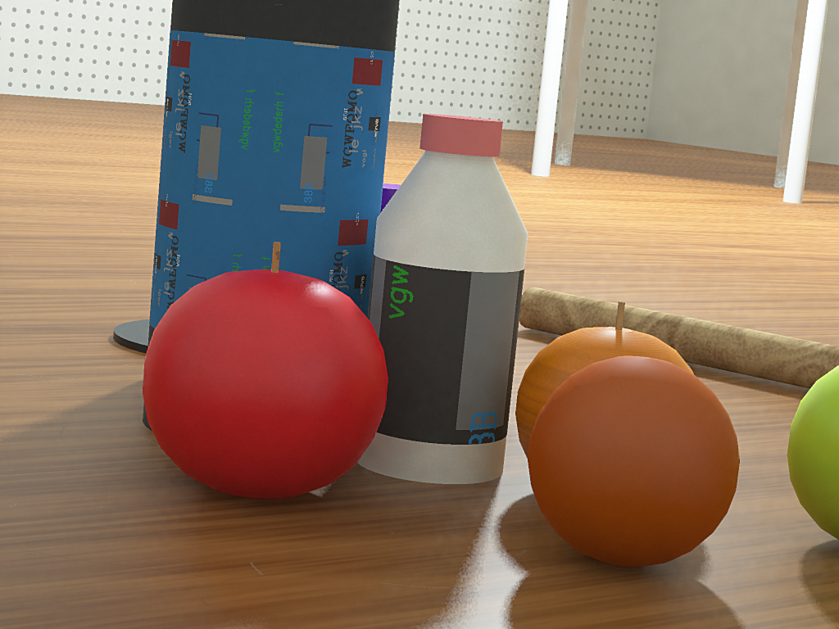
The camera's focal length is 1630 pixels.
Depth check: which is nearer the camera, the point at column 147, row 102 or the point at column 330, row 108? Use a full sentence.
The point at column 147, row 102 and the point at column 330, row 108 differ in depth, and the closer of them is the point at column 330, row 108.
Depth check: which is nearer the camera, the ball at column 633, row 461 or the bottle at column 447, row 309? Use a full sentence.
The ball at column 633, row 461 and the bottle at column 447, row 309 differ in depth, and the closer of them is the ball.
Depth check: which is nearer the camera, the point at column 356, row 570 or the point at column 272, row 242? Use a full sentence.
The point at column 356, row 570 and the point at column 272, row 242 differ in depth, and the closer of them is the point at column 356, row 570.
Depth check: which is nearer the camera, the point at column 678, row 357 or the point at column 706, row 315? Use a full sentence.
The point at column 678, row 357 and the point at column 706, row 315 differ in depth, and the closer of them is the point at column 678, row 357.
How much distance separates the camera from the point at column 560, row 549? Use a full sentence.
From the viewpoint of this photo, the point at column 560, row 549 is 53 centimetres away.
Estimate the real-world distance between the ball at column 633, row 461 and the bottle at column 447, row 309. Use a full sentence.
The straight-line distance between the ball at column 633, row 461 and the bottle at column 447, row 309 is 13 centimetres.
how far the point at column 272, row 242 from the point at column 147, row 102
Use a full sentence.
Measured in 3D, the distance from the point at column 272, row 242 to the point at column 147, row 102 is 324 centimetres.
